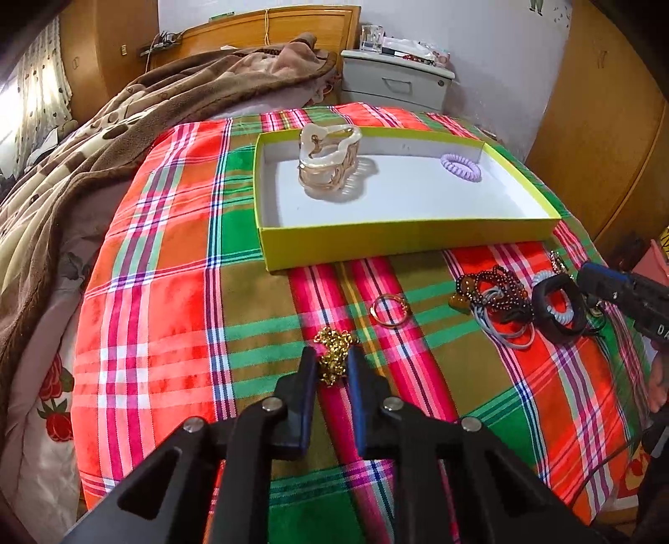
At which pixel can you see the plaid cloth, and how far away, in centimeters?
(167, 293), 14.1 centimeters

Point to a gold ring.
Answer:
(389, 310)

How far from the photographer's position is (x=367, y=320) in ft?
0.47

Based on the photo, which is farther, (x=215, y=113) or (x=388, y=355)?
(x=215, y=113)

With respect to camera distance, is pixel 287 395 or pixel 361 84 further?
pixel 361 84

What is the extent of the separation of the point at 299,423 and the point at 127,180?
43.4cm

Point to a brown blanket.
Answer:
(125, 126)

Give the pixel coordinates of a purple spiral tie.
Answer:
(460,168)

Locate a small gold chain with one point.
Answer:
(334, 347)

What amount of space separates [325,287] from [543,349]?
16.2 cm

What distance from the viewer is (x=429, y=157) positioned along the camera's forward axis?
0.26m

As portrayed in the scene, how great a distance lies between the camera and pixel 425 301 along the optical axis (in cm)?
15.3

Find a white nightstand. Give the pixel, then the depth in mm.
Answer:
[397,80], 658 mm

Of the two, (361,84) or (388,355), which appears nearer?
(388,355)

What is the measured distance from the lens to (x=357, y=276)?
16.0 centimetres

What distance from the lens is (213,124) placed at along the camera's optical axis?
29.1 cm

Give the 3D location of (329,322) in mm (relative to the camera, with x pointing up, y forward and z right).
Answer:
(-19, 141, -1)

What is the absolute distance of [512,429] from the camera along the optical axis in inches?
4.05

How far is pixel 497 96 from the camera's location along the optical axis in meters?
0.83

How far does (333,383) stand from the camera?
0.12 metres

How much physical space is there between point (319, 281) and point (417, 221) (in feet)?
0.23

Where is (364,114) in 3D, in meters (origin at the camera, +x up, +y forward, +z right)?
(0.252, 0.312, 0.049)

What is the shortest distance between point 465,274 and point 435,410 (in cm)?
9.9
